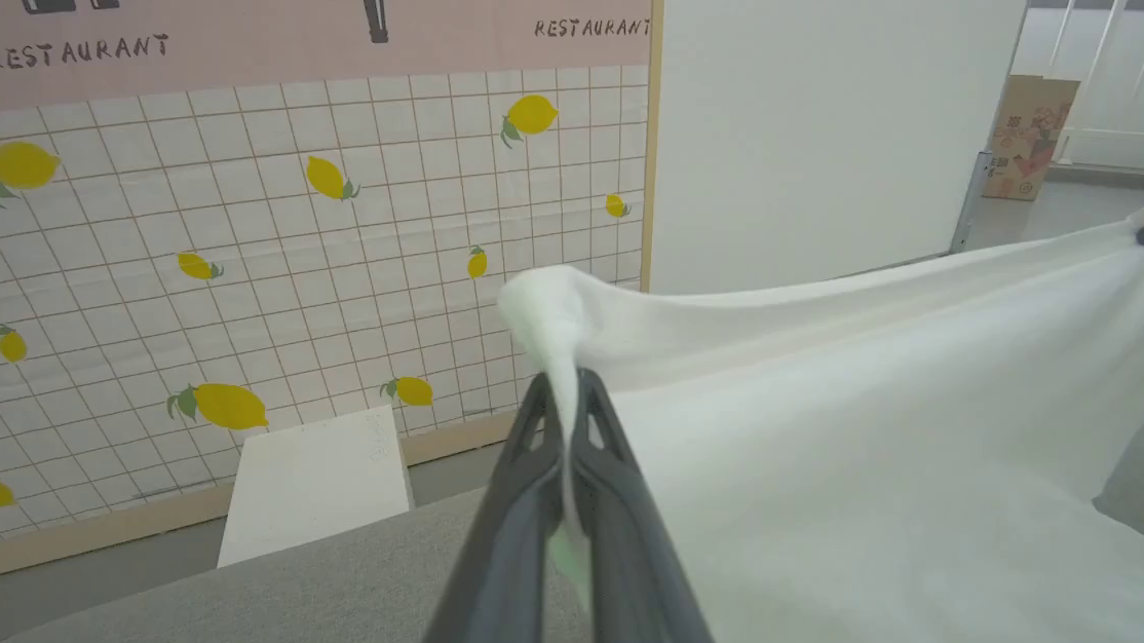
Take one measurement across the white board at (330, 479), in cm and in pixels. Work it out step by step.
True span ≈ 22.8 cm
Edges: (231, 503), (402, 462)
Span in pixels = sqrt((402 - 231)^2 + (503 - 462)^2) = 176 px
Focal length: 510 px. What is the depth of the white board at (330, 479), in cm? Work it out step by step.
Depth = focal length * true span / span in pixels = 510 * 22.8 / 176 = 66.1 cm
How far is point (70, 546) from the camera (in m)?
0.760
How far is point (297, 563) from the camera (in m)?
0.322
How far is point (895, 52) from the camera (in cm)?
108.2
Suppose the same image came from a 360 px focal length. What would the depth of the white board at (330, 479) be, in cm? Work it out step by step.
Depth = focal length * true span / span in pixels = 360 * 22.8 / 176 = 46.6 cm
